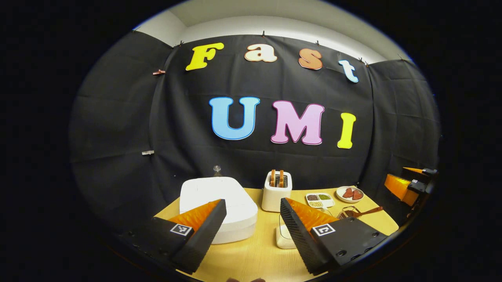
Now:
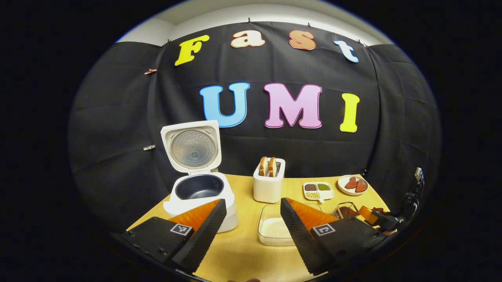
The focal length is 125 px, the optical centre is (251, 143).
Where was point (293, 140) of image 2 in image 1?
[296, 155]
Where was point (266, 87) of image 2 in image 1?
[274, 103]
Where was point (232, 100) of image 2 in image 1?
[242, 113]
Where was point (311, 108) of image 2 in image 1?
[314, 126]
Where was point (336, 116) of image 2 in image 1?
[334, 133]
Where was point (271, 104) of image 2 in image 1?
[279, 121]
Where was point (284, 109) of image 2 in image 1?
[290, 126]
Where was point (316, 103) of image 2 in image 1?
[318, 122]
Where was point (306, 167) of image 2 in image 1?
[306, 180]
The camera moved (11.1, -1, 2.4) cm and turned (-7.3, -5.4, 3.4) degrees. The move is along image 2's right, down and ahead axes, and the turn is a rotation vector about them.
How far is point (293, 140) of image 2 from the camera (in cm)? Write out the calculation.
Same point in image 1: (296, 155)
Lens distortion: small
Without the rotation = (296, 155) rotated by (7.3, 5.4, -3.4) degrees = (310, 136)
Parallax in x = 310 - 293 = 17 px
Pixels from centre = 310 - 251 = 59 px
Depth = (focal length * move right - pixels from centre * move ahead) / parallax = (125 * 11.1 - 59 * 2.4) / 17 = (1387.5 - 141.6) / 17 = 1245.9 / 17 = 73.3 cm
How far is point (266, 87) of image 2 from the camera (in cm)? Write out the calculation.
Same point in image 1: (274, 103)
Lens distortion: too large to triangulate
Depth: about 65.7 cm
